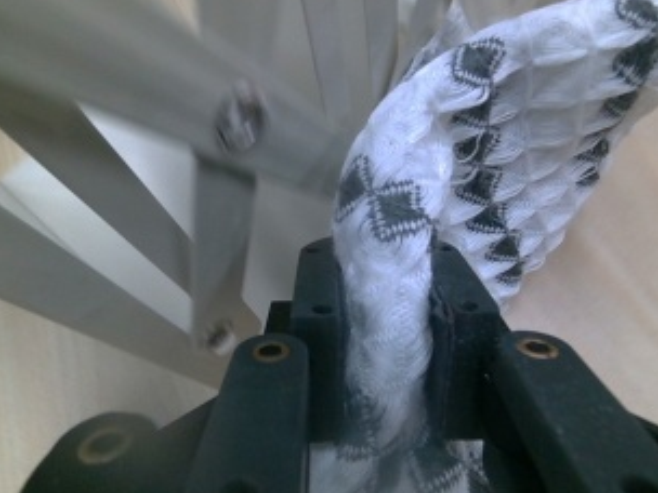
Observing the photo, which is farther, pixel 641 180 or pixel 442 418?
pixel 641 180

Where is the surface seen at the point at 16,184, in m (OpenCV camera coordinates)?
(-0.129, -0.025, 0.194)

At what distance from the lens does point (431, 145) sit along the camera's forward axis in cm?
8.6

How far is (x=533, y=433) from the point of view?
58 mm

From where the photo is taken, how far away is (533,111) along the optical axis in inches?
3.60

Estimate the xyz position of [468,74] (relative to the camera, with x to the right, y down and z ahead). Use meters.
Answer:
(0.025, -0.031, 0.085)

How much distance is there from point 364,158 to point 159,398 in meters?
0.11

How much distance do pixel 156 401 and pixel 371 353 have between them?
0.323 ft

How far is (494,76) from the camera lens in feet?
0.28

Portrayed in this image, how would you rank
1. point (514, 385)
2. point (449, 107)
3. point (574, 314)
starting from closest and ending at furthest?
point (514, 385) < point (449, 107) < point (574, 314)

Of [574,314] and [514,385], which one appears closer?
[514,385]

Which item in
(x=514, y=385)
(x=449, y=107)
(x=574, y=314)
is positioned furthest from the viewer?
(x=574, y=314)

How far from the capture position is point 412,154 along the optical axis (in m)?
0.08

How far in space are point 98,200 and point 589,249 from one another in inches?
5.75

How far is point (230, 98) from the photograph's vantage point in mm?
68

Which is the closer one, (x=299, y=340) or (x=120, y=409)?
(x=299, y=340)

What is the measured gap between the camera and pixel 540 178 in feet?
0.36

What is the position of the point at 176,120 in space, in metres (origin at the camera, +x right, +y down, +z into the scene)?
(-0.021, -0.017, 0.065)

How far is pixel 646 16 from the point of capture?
0.260ft

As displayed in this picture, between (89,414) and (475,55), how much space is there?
5.91 inches

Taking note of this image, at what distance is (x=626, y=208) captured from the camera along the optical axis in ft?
0.52

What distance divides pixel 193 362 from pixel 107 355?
0.06 m

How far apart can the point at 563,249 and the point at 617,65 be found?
0.267 ft
